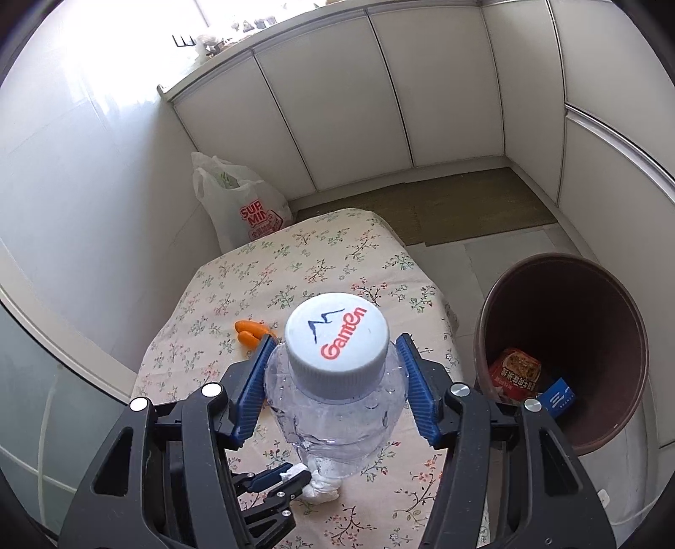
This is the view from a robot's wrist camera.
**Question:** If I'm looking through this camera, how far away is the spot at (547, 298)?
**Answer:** Roughly 29.9 centimeters from the viewpoint.

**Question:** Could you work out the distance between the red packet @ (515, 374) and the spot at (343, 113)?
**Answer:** roughly 90.8 centimeters

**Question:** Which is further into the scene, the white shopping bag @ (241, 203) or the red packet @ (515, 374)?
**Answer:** The white shopping bag is further away.

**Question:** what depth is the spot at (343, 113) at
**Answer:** Maybe 79.0 centimeters.

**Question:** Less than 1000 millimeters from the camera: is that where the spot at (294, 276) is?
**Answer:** Yes

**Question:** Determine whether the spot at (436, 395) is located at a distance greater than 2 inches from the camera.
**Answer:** Yes

